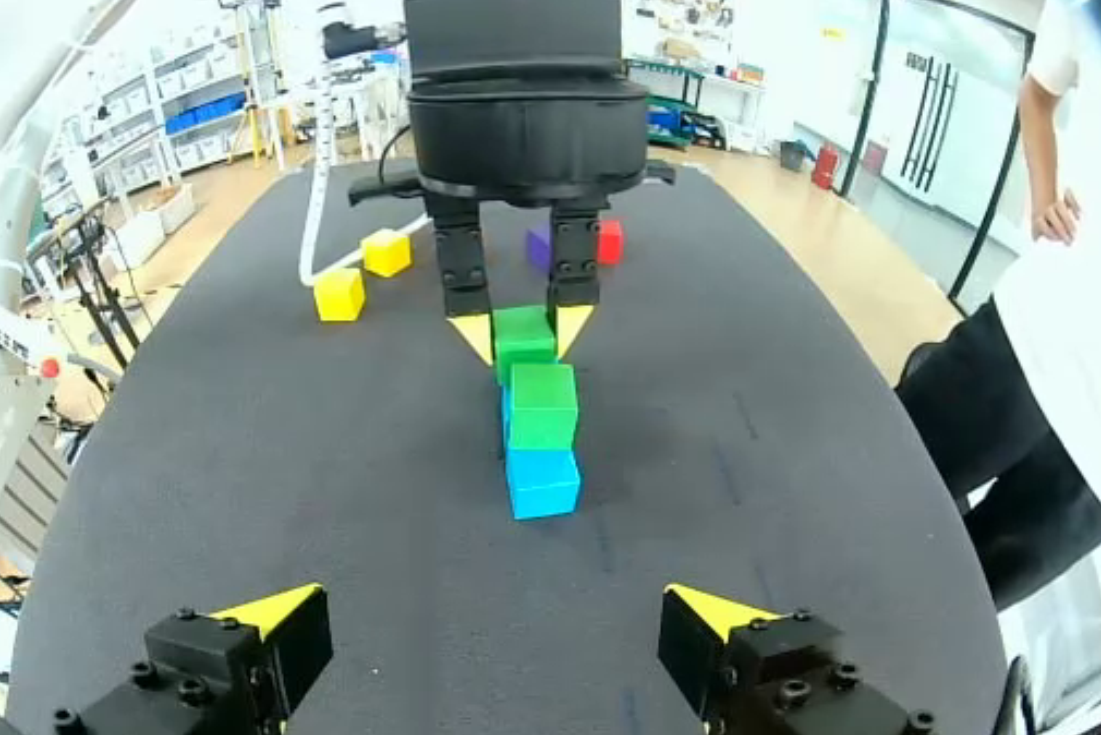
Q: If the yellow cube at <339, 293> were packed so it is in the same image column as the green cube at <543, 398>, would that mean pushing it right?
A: Yes.
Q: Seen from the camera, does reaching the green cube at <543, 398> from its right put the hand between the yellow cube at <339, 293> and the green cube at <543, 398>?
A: No.
